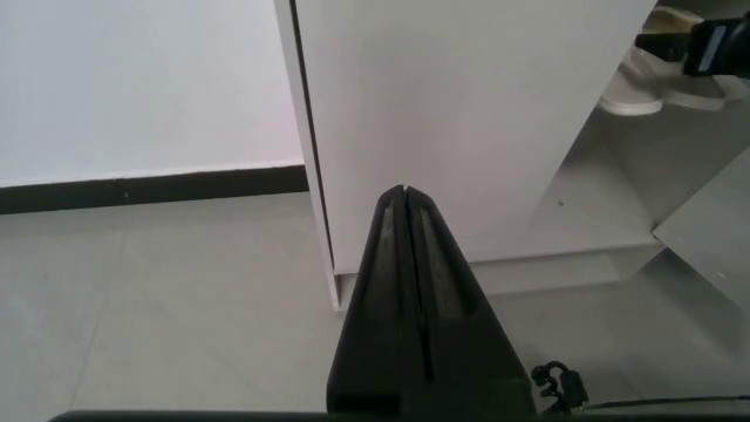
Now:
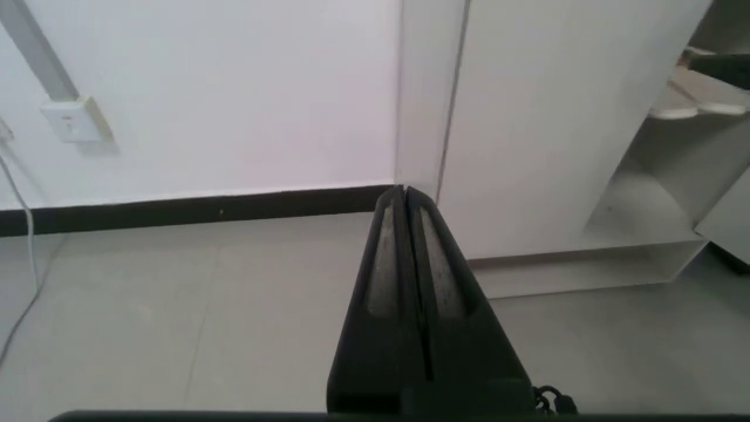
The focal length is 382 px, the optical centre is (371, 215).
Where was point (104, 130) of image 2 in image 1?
out of view
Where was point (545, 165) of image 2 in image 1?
[454, 173]
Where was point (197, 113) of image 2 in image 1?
[60, 84]
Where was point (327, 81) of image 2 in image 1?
[215, 45]
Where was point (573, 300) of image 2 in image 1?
[514, 303]
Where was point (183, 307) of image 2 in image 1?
[74, 307]
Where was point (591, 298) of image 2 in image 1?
[534, 301]
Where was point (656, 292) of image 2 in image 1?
[610, 295]
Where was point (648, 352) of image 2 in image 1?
[587, 367]
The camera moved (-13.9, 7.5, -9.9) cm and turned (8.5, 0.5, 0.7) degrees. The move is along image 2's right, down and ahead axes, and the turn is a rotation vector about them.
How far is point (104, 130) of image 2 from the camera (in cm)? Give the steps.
Same point in image 1: out of view, so can't triangulate
Estimated depth ≈ 62.1 cm
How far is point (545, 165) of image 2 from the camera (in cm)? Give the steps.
Same point in image 1: (454, 173)
Lens distortion: small
Without the rotation = (454, 173) rotated by (-8.5, -0.5, -0.7) degrees = (450, 229)
Shift in x = 450 - 545 = -95 px
Pixels from centre = 450 - 371 = 79 px
Depth = (focal length · move right - pixels from centre · move ahead) / shift = (382 · (-13.9) - 79 · (-9.9)) / (-95) = (-5309.8 - (-782.1)) / (-95) = -4527.7 / (-95) = 47.7 cm
